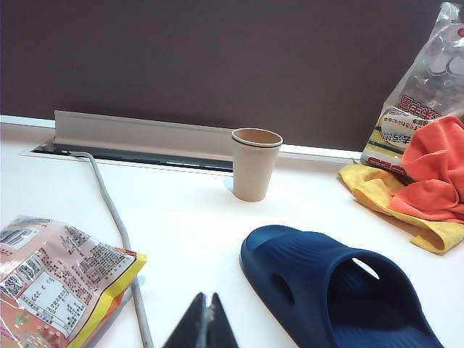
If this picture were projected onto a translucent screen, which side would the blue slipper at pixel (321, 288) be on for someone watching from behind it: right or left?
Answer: left
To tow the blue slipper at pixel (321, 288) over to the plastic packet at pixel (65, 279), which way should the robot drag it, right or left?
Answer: left
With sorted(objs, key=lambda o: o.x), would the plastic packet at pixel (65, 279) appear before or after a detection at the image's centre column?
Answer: before
